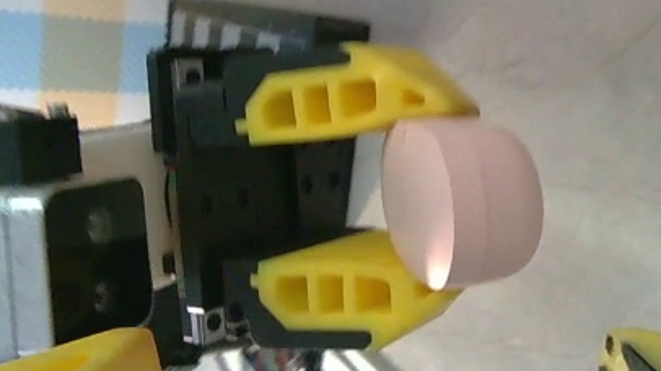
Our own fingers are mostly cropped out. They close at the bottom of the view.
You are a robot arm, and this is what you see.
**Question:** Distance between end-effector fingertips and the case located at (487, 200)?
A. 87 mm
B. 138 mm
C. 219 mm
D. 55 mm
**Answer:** D

